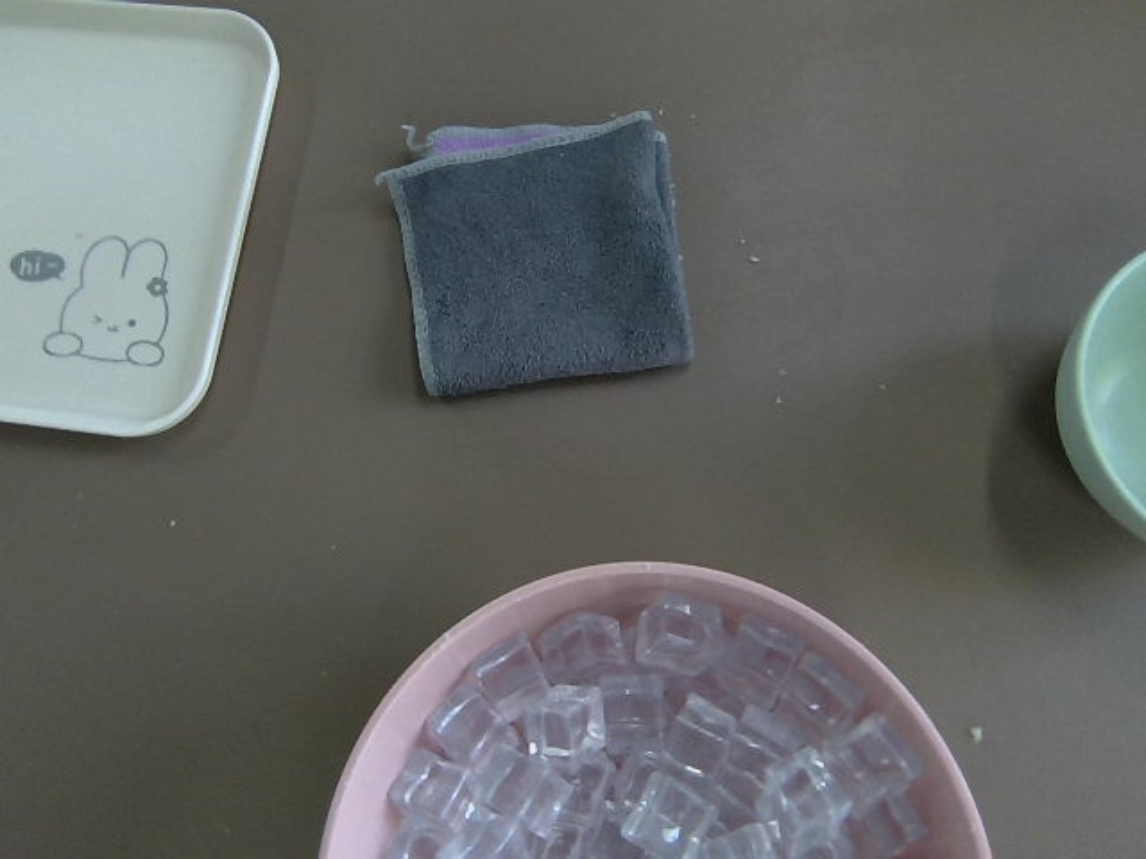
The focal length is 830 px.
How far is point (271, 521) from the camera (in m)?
0.372
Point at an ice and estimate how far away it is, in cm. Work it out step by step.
Position in the image: (563, 723)
Edges: (523, 721), (602, 721)
Size in the image = 602 - 523 = 79 px
Actual size: about 2.8 cm
Depth = focal length * actual size / size in the image = 830 * 2.8 / 79 = 29.4 cm
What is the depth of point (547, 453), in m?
0.373
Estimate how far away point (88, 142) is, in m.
0.417
